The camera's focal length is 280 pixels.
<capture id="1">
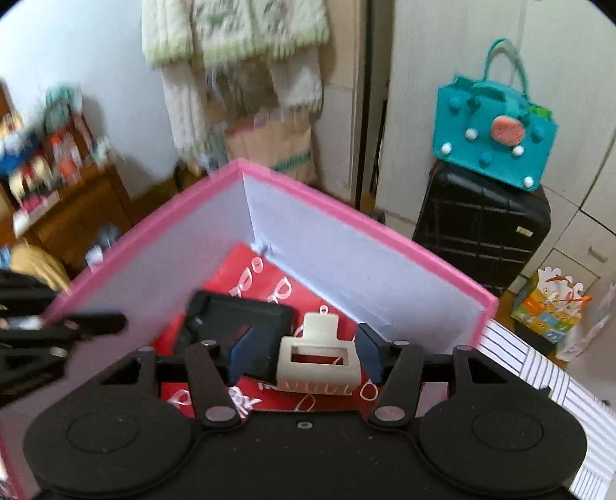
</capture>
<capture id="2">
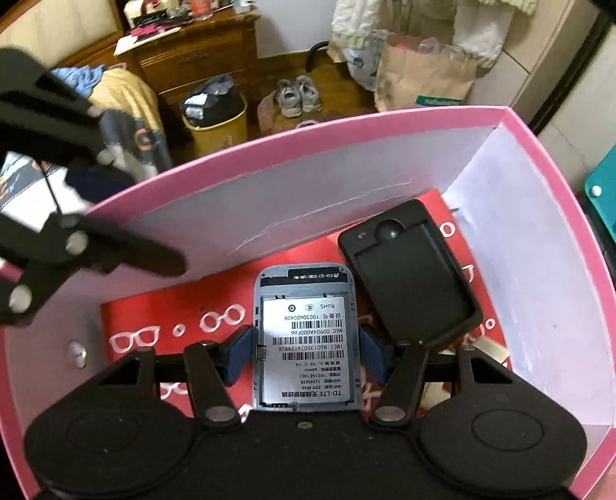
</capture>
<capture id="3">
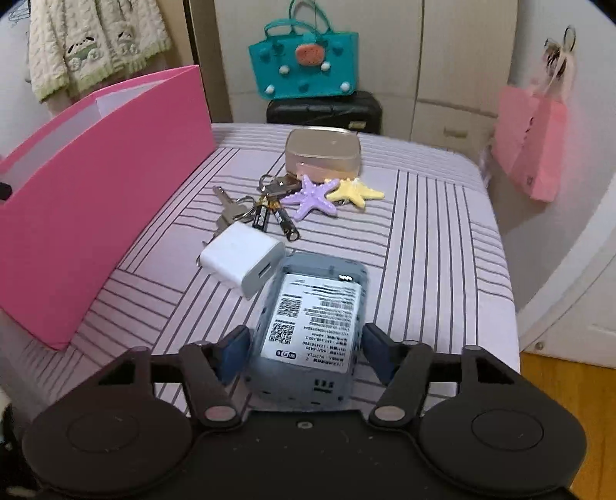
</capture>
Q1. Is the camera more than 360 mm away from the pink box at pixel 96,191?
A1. No.

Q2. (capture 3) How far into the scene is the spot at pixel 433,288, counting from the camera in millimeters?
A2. I'd say 183 mm.

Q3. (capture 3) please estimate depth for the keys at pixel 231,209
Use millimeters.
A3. That's 235 mm.

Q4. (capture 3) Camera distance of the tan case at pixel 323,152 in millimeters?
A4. I'd say 242 mm.

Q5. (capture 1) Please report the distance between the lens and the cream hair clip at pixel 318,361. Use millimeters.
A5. Looks like 197 mm.

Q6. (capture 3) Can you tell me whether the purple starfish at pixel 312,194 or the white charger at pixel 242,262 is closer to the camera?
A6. The white charger sits closer.

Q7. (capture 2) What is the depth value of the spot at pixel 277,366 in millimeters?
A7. Roughly 130 mm.

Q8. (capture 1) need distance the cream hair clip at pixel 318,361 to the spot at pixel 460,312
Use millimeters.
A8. The distance is about 103 mm.

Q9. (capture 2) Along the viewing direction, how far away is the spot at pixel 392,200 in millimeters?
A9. 175 mm.

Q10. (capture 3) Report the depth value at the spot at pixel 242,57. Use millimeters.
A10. Somewhere near 812 mm.

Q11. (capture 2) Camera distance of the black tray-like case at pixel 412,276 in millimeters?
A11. About 165 mm.

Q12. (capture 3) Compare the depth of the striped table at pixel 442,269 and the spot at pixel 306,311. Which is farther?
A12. My answer is the striped table at pixel 442,269.

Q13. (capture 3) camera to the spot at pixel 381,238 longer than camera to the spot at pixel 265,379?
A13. Yes.

